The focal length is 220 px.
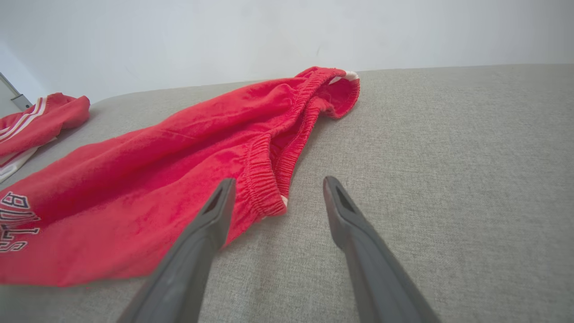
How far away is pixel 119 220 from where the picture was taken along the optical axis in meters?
0.17

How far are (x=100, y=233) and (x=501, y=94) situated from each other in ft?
1.31

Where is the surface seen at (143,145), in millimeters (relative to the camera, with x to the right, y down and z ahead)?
(-123, -27, 184)

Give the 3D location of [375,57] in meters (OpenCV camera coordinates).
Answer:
(0.191, -0.261, 0.476)

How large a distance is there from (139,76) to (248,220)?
0.78 meters

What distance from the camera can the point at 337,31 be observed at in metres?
0.47

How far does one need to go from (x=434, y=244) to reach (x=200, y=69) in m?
0.68

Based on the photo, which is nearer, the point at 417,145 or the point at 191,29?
the point at 417,145

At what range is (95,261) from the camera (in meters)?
0.15

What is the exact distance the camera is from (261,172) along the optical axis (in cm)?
14.5

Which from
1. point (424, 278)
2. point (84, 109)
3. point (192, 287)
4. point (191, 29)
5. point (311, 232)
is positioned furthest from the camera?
point (191, 29)

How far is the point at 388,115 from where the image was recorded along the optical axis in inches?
8.83

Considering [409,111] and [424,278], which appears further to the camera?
[409,111]

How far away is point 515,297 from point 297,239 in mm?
117

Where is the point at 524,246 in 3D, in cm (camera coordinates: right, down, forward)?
(13.3, 3.9, 11.7)

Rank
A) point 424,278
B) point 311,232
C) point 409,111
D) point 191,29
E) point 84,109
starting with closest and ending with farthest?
point 424,278, point 311,232, point 409,111, point 84,109, point 191,29

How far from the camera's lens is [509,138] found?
0.17 m

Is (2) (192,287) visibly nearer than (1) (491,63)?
Yes

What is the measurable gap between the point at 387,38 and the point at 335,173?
426 mm

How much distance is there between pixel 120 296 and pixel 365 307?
0.543 ft

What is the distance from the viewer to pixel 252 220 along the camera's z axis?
0.471ft

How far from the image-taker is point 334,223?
0.09 metres

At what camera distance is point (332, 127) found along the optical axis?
22.4 cm
